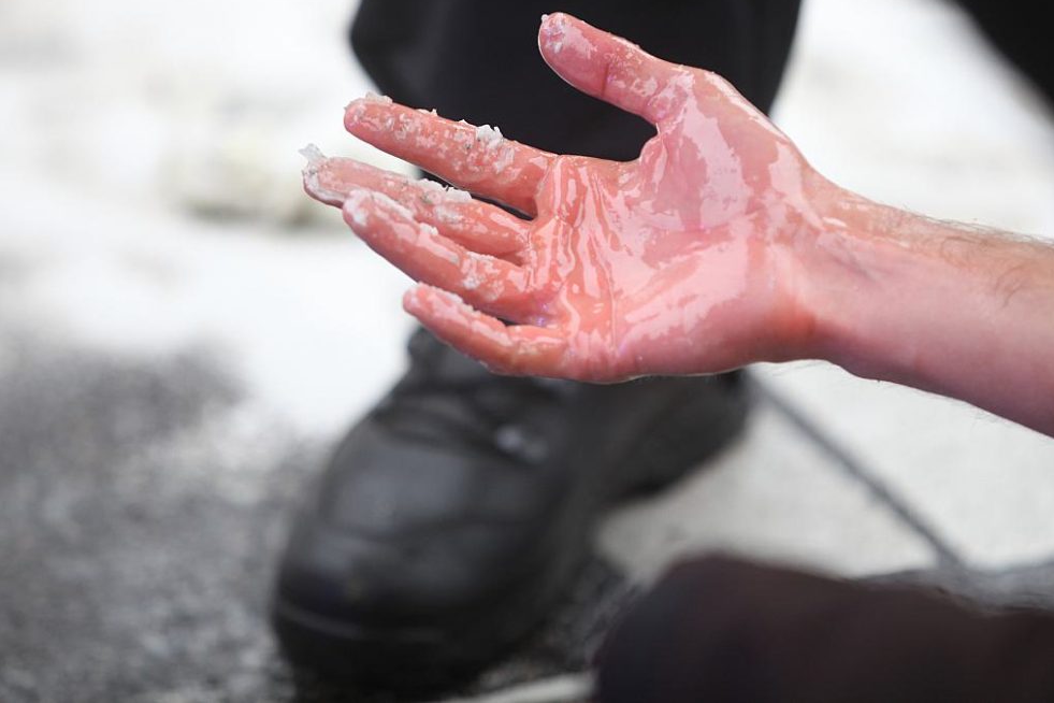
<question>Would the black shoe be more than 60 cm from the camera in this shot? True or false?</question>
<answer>true</answer>
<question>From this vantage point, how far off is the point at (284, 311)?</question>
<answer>122.3 cm</answer>
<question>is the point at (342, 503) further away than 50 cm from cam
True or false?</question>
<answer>true</answer>
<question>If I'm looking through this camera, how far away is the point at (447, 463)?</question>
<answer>98.1 cm</answer>
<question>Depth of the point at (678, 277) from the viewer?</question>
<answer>77.7 cm</answer>
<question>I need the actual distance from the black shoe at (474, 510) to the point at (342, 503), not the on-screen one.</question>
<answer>6.3 cm</answer>
